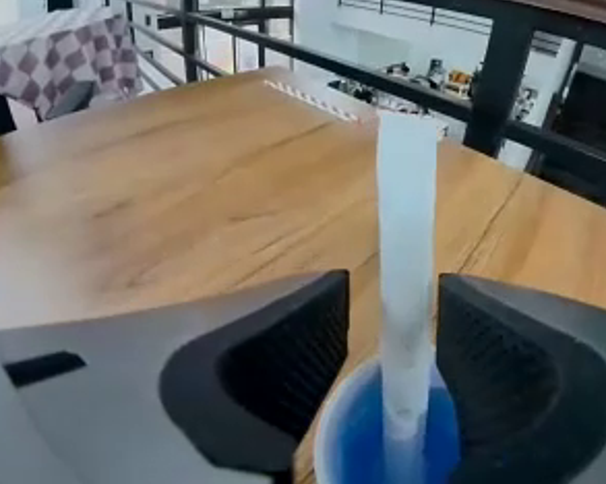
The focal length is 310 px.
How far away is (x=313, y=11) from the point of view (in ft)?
24.463

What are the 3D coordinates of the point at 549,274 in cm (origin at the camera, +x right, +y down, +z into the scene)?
(19.9, 4.2, 22.0)

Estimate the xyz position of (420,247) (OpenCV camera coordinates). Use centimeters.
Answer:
(3.6, 0.3, 9.5)

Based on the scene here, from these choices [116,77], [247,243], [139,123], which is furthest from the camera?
[116,77]

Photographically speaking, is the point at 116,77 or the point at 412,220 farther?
the point at 116,77

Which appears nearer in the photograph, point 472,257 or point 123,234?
point 472,257

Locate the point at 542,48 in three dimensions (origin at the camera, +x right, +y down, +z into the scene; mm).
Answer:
(4836, -3721, 4277)

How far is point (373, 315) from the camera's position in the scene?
22.3 centimetres

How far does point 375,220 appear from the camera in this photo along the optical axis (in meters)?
0.283

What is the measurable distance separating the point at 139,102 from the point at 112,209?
0.871ft

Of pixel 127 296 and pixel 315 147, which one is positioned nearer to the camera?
pixel 127 296

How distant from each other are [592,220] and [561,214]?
0.132 feet

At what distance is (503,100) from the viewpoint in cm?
36.9

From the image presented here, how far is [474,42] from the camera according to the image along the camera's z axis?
5.077 metres

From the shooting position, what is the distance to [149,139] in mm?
391

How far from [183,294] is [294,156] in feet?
0.645

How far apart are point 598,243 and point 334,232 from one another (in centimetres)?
26.4

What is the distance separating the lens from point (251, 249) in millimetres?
270

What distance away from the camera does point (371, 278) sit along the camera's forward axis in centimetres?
24.3

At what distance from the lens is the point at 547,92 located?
9.821ft

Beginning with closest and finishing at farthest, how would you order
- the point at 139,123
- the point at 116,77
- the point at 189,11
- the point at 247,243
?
1. the point at 247,243
2. the point at 139,123
3. the point at 189,11
4. the point at 116,77

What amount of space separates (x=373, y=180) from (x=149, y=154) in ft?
0.868

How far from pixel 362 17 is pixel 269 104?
28.180ft
